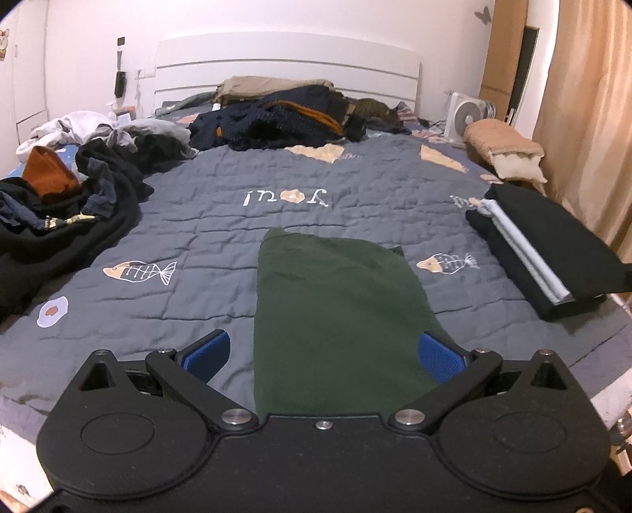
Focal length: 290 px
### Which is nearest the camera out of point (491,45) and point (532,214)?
point (532,214)

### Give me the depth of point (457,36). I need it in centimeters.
about 145.6 centimeters

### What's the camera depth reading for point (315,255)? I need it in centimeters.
about 44.7 centimeters

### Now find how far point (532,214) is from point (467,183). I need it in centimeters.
about 43.5 centimeters

